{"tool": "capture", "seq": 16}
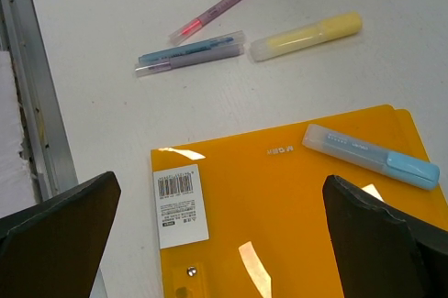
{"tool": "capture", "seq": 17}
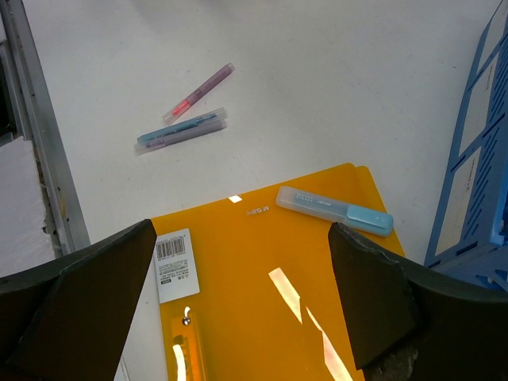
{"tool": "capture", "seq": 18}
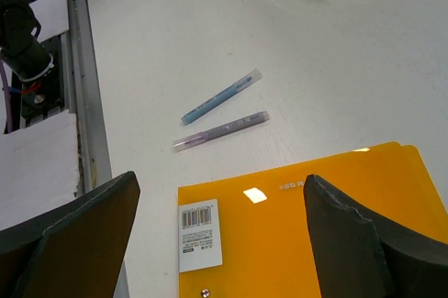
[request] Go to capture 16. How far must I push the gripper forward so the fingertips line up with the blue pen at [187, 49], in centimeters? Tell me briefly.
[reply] That'd be 24.6 cm.
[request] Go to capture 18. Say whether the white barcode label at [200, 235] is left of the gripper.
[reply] Yep
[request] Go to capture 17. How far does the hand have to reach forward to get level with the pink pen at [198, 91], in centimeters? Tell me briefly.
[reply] About 29.0 cm along the axis.
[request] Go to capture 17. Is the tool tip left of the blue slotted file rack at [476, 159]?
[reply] Yep
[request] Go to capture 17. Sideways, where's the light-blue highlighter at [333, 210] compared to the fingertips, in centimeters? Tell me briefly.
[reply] 8.5 cm to the right.
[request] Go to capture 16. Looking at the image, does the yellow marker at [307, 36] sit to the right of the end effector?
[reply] Yep
